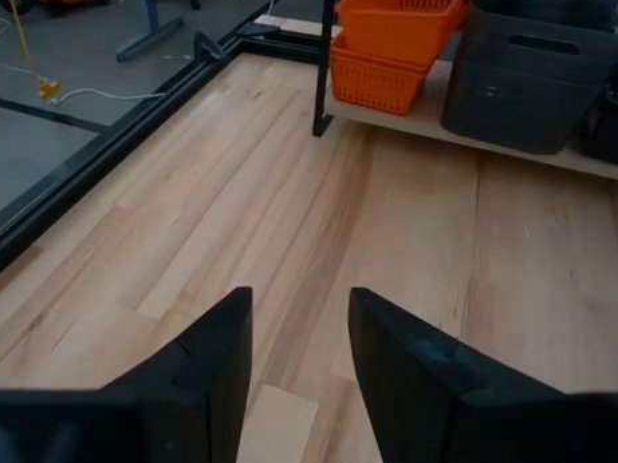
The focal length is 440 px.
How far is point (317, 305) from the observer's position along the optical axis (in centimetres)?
36.4

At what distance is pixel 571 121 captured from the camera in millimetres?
444

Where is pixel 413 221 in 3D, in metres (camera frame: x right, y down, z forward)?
(0.105, -0.010, 0.453)

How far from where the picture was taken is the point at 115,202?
1.426 feet

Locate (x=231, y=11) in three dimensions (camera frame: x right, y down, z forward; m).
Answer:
(-0.630, -1.774, 3.453)

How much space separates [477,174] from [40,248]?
47.2 centimetres

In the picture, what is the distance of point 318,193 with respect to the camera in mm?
473

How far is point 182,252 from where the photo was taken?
393 mm

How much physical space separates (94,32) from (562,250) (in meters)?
3.54

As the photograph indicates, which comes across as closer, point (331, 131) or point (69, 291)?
point (69, 291)

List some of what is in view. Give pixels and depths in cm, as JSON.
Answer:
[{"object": "shelf", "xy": [416, 122], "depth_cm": 50.8}]

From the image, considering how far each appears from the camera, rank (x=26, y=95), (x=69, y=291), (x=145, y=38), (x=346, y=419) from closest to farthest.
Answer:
(x=346, y=419) < (x=69, y=291) < (x=26, y=95) < (x=145, y=38)

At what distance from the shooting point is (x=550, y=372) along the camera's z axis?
0.34m

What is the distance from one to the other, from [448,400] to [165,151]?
0.50 meters

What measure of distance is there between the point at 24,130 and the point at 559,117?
8.035 feet

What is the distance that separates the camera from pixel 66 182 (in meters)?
0.43

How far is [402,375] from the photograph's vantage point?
77mm

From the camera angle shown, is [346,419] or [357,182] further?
[357,182]
